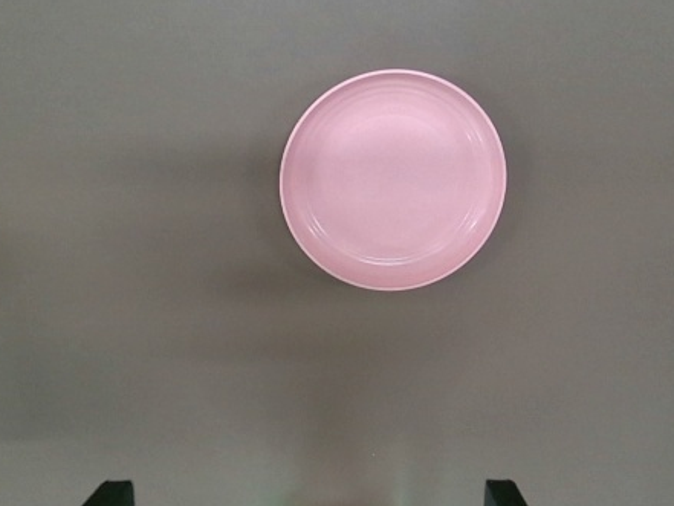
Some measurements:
How far off is the salmon-pink plate at (395, 179) from whoever took this picture?
Options: 14.7 in | 44.4 in | 21.3 in | 30.8 in

21.3 in

Between the point at (581, 467) and the point at (667, 63), which is nearer the lens?
Options: the point at (667, 63) | the point at (581, 467)

the point at (667, 63)

What is the distance between the point at (382, 266) and the salmon-pink plate at (395, 179), measured point to point?
Options: 3.3 in | 5.5 in

3.3 in

How far away does the point at (43, 17) sit from the point where this was shot?
Options: 19.2 in | 12.6 in | 44.0 in | 29.0 in

19.2 in

Camera distance of the point at (219, 16)?
Options: 10.7 in | 3.3 in | 19.3 in | 5.9 in

19.3 in

What is the Euclidean distance between the point at (43, 17) and the point at (667, 63)?
Options: 5.2 in | 20.6 in | 10.3 in

20.6 in

